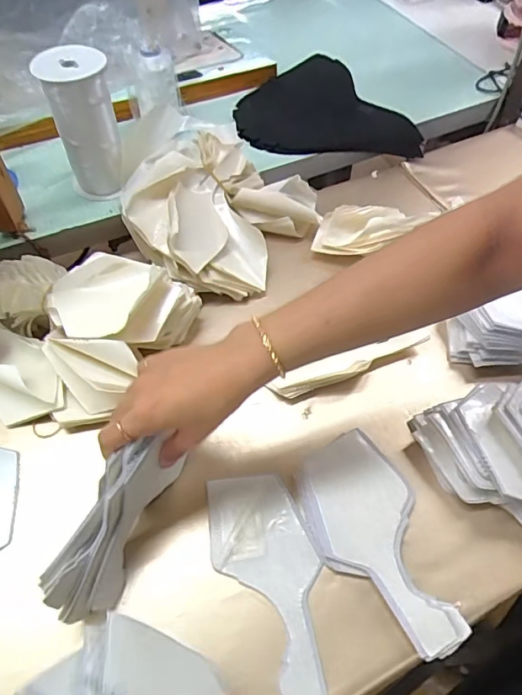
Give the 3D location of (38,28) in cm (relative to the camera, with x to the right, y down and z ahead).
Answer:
(-28.8, -41.3, 63.1)

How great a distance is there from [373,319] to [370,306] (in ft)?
0.035

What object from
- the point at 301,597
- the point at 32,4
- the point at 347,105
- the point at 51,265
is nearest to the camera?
the point at 301,597

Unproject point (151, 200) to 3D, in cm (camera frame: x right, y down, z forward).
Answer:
(-12.8, -17.1, 56.8)

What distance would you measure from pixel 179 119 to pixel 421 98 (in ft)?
1.458

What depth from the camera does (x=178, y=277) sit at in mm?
556

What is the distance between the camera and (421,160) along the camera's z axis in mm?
722

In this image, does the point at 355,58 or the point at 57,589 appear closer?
the point at 57,589

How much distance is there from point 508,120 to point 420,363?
0.502 metres

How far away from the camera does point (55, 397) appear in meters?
0.482

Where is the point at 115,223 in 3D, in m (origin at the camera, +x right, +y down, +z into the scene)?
(-0.186, -0.159, 0.625)

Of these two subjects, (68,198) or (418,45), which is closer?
(68,198)

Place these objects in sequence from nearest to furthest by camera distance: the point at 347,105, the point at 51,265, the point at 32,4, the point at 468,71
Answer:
1. the point at 51,265
2. the point at 32,4
3. the point at 347,105
4. the point at 468,71

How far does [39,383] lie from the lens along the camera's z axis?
496mm

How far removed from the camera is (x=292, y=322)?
14.28 inches

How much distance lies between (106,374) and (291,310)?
0.216 metres

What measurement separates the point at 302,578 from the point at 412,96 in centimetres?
76.6

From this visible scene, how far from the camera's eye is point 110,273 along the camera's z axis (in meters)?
0.489

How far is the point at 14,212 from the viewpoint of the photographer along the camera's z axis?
576 mm

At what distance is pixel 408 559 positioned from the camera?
42.6 cm

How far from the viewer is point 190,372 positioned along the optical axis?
0.364m

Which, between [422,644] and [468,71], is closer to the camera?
[422,644]

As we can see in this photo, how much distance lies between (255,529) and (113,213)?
42.0 cm
